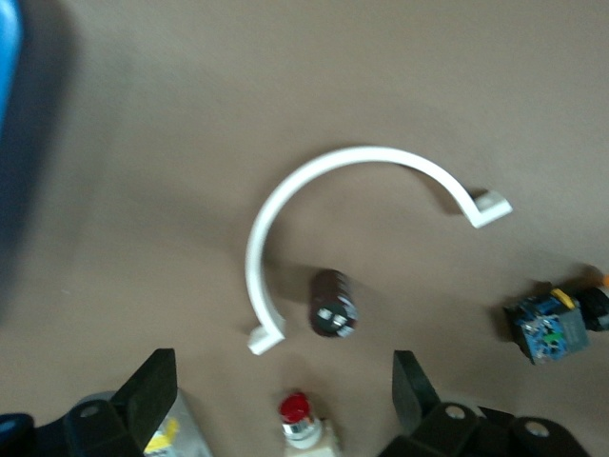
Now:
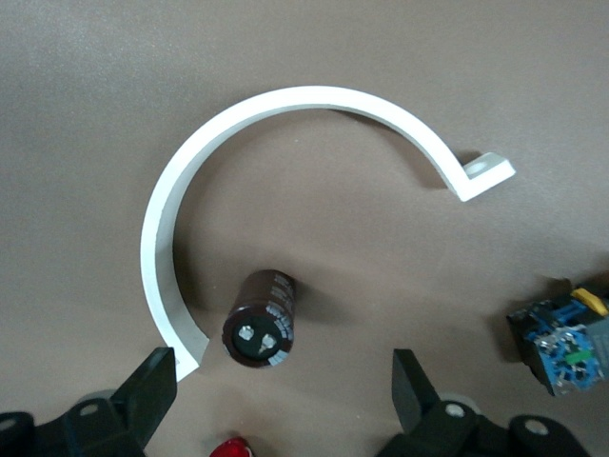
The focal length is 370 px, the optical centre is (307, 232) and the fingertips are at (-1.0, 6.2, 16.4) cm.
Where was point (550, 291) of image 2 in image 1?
[536, 290]
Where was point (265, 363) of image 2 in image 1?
[335, 334]
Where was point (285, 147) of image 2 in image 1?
[348, 184]
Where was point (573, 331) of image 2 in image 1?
[549, 319]
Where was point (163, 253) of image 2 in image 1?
[259, 260]
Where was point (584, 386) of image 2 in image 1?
[556, 358]
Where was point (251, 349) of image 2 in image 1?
[326, 325]
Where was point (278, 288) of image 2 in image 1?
[341, 284]
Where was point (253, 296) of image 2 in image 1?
[325, 289]
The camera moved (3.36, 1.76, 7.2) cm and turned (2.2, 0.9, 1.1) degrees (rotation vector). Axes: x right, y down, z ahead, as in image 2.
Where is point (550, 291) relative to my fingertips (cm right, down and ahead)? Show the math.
In image 1: (536, 290)
Lens distortion: small
Corrected for the turn = (536, 290) rotated by (-2.2, -0.9, -1.1) degrees = (531, 300)
Disparity in x = 531 - 550 = -19 px
Pixels from centre = 531 - 307 = 224 px
Depth = (focal length · move right - pixels from centre · move ahead) / disparity = (370 · 3.36 - 224 · 7.2) / (-19) = (1243.2 - 1612.8) / (-19) = -369.6 / (-19) = 19.5 cm
Right of the camera ≈ 13.0 cm
Down from the camera ≈ 3.2 cm
Offset = (right, down, depth) - fingertips = (13.0, 3.2, 19.5) - (-1.0, 6.2, 16.4) = (14.0, -3.0, 3.1) cm
Between the fingers? no
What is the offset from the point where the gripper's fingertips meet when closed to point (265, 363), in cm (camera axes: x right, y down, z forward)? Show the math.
In image 1: (335, 334)
Lens distortion: small
Corrected for the turn = (335, 334) rotated by (-2.2, -0.9, -1.1) degrees = (332, 349)
Disparity in x = 332 - 265 = 67 px
Pixels from centre = 332 - 307 = 25 px
Depth = (focal length · move right - pixels from centre · move ahead) / disparity = (370 · 3.36 - 25 · 7.2) / 67 = (1243.2 - 180) / 67 = 1063.2 / 67 = 15.9 cm
Right of the camera = (x - centre x) · depth / focal length = (265 - 307) · 15.9 / 370 = -1.8 cm
Down from the camera = (y - centre y) · depth / focal length = (363 - 232) · 15.9 / 370 = 5.6 cm
Offset = (right, down, depth) - fingertips = (-1.8, 5.6, 15.9) - (-1.0, 6.2, 16.4) = (-0.8, -0.6, -0.5) cm
Between the fingers? yes
